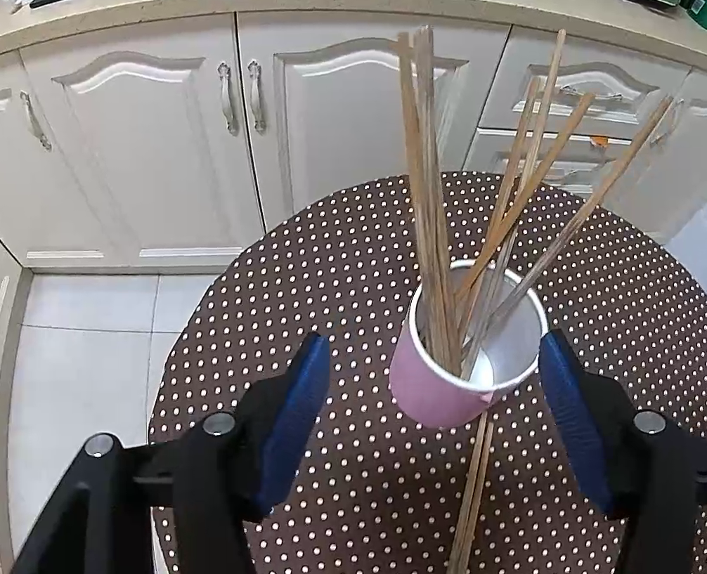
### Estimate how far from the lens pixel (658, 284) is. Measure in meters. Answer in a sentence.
The distance between the lens and pixel (658, 284) is 0.367 m.

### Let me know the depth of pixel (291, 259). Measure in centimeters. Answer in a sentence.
Pixel (291, 259) lies at roughly 37.0 cm from the camera.

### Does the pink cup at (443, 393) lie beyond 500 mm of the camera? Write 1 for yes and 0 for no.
0

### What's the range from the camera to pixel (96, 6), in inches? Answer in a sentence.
From the lens, pixel (96, 6) is about 17.4 in away.

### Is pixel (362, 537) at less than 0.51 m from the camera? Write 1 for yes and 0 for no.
1

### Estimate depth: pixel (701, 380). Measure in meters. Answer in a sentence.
Measured from the camera, pixel (701, 380) is 0.315 m away.

